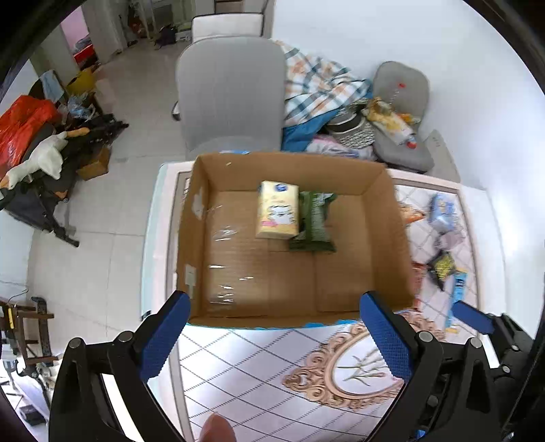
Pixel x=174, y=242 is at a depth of 34 centimeters.
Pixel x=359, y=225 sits 38 centimeters from the camera.
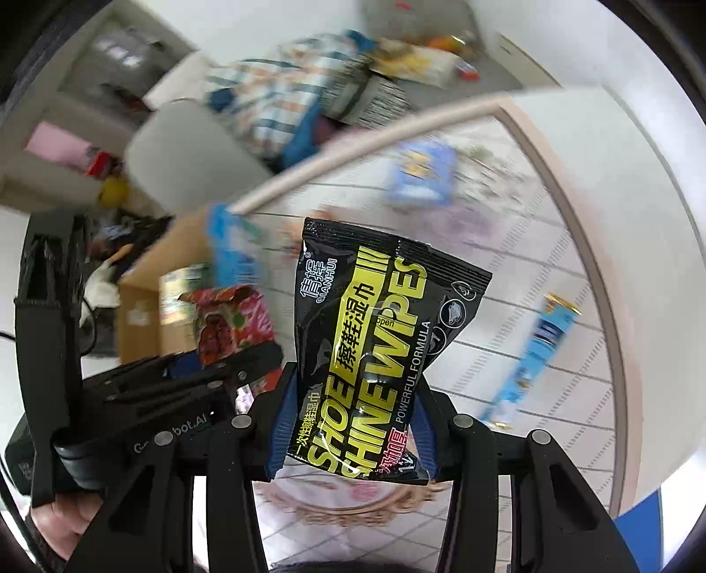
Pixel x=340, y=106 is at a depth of 68 centimeters.
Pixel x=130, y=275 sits 38 centimeters from the camera.
